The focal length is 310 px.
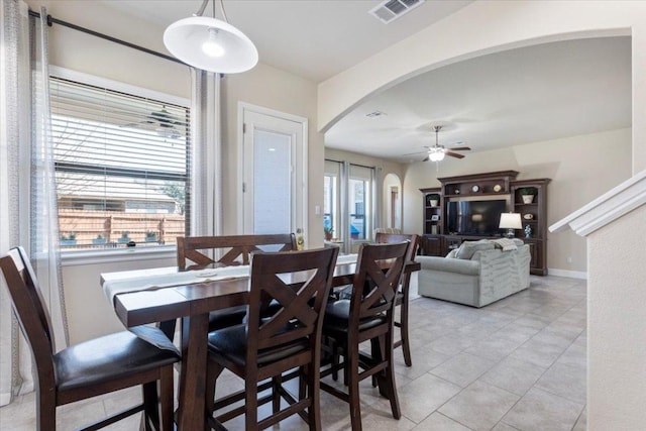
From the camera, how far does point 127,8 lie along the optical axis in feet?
8.34

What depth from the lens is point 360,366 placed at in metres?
1.94

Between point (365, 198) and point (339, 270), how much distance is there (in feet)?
21.7

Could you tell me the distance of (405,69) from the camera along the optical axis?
2.96 metres

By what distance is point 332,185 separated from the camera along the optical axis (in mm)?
7680

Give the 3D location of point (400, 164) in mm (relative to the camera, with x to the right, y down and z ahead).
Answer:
(2298, -1532, 9258)

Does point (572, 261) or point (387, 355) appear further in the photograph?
point (572, 261)

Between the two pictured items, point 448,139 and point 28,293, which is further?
point 448,139

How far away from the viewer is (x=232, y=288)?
57.3 inches

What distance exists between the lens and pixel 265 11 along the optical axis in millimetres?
2568

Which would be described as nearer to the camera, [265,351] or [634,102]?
[265,351]

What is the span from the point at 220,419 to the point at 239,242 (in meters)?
1.21

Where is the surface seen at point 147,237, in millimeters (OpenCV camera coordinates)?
(-1547, 196, 2748)

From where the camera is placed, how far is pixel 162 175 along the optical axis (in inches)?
110

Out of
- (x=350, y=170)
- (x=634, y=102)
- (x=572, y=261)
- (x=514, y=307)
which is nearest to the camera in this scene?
(x=634, y=102)

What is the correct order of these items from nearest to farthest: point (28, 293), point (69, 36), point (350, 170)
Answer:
point (28, 293), point (69, 36), point (350, 170)

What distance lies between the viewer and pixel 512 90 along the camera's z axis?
3996 mm

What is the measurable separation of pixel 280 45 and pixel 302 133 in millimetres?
974

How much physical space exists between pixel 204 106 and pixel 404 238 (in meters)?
2.18

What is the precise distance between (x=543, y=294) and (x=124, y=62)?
6150 mm

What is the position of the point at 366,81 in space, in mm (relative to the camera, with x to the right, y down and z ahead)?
(470, -1437, 3328)

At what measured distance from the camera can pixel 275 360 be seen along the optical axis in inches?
53.5

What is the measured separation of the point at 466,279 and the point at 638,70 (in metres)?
2.90
